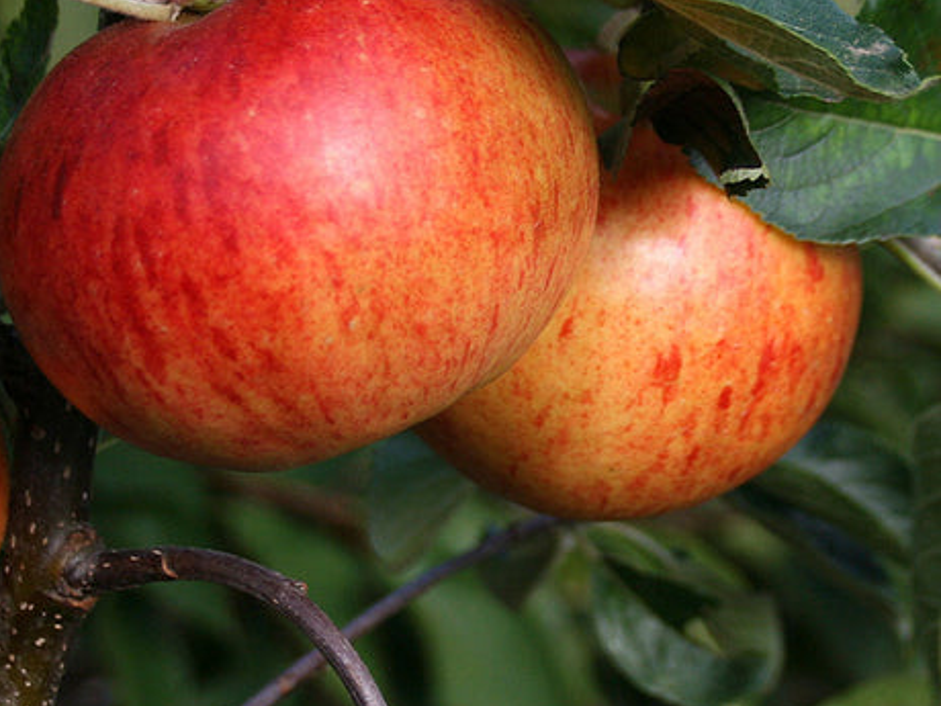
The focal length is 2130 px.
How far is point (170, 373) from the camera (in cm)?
28.0
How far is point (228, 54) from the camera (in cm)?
27.8
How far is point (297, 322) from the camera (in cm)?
27.4
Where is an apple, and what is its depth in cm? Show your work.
Pixel: (295, 207)
Endpoints: (13, 318), (581, 101)
Size in pixels = sqrt((581 - 13)**2 + (318 - 101)**2) = 608 px
Physical size ~ 8.0 cm
Distance = focal length * physical size / size in pixels = 2130 * 8.0 / 608 = 28.0 cm
